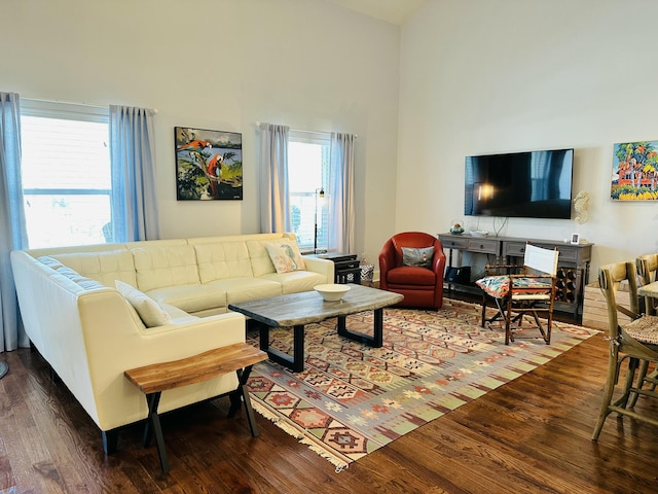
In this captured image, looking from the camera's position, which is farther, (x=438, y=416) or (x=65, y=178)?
(x=65, y=178)

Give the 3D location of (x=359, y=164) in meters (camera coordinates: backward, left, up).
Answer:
(-6.71, -0.44, 1.21)

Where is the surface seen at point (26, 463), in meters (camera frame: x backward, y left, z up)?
(-2.30, 1.52, -1.09)

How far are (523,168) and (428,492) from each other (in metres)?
4.55

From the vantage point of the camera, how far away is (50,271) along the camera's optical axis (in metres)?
2.87

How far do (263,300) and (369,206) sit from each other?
11.3 ft

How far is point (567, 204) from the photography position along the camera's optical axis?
17.5 ft

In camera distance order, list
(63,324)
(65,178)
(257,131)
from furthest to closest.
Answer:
(257,131) → (65,178) → (63,324)

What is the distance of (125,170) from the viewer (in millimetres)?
4473

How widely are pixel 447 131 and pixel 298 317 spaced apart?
432 cm

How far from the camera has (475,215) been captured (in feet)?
20.3

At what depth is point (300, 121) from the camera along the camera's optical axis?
5.97 meters

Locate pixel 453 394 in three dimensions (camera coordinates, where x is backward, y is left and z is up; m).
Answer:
(-3.11, -0.85, -1.00)

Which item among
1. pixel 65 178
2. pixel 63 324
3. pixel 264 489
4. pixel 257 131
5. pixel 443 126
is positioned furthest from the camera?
pixel 443 126

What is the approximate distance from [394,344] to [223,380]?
1835 mm

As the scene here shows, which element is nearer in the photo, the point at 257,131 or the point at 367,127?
the point at 257,131

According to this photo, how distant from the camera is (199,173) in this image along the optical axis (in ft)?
16.7

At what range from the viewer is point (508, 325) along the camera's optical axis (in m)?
4.13

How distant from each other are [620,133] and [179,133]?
188 inches

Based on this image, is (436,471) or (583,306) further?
(583,306)

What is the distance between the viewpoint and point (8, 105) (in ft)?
12.6

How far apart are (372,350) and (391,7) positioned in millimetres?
5036

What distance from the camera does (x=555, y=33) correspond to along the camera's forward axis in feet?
17.7
